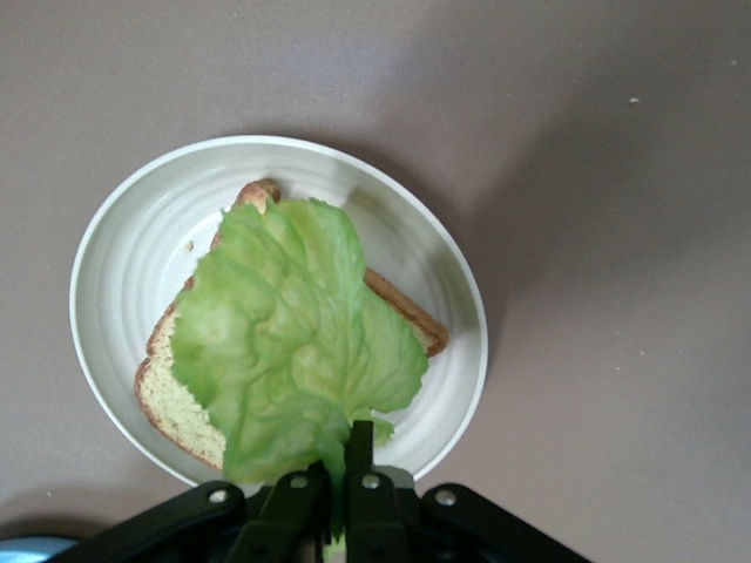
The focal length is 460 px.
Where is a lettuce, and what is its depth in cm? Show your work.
Location: (290, 352)
Edge pixels: (220, 227), (343, 446)
Size in pixels = √((343 - 220)² + (446 - 227)²) = 251 px
Actual size ≈ 7.5 cm
Distance from the camera = focal length × actual size / size in pixels = 460 × 7.5 / 251 = 13.7 cm
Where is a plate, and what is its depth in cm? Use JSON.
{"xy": [147, 237], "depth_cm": 21.0}
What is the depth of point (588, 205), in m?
0.206
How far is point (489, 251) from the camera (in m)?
0.217
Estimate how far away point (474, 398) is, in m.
0.215
